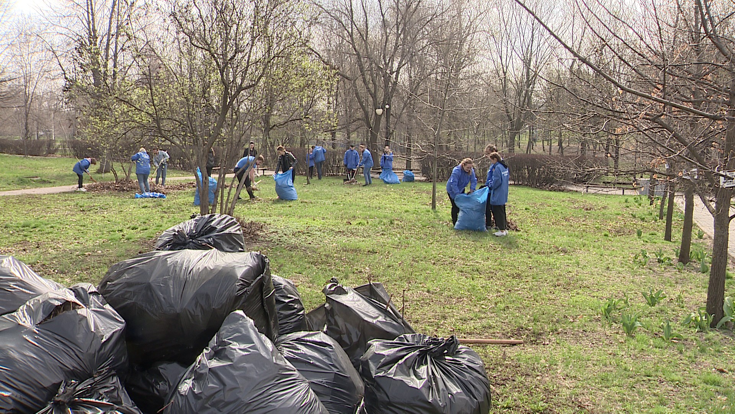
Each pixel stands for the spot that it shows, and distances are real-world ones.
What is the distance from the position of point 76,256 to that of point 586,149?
6.34 meters

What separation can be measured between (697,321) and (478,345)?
197cm

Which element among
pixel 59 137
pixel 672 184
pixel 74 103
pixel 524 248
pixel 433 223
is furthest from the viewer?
pixel 59 137

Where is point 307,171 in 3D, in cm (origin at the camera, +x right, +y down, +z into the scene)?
(-217, -127, 1838)

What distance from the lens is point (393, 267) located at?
6.48 metres

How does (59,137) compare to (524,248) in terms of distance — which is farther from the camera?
(59,137)

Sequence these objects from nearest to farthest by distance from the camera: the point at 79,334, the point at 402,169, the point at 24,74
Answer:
1. the point at 79,334
2. the point at 402,169
3. the point at 24,74

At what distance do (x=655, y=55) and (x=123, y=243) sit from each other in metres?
6.92

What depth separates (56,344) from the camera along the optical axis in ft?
6.95

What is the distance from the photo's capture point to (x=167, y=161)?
2455 cm

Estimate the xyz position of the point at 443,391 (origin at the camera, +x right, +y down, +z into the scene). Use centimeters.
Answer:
(36, 87, 239)

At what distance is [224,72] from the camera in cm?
723

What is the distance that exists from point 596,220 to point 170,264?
10.2 meters

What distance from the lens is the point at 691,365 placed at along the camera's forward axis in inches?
146

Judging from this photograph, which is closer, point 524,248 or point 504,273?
point 504,273

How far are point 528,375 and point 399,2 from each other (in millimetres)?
23625

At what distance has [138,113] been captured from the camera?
732 centimetres

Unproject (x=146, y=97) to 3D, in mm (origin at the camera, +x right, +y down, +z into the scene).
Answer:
(-3247, -1611, 7461)

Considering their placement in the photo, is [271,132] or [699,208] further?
[271,132]

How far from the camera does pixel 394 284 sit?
18.9 ft

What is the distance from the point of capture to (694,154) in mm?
3895

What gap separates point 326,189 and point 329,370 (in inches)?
546

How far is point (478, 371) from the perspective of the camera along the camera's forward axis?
8.54 feet
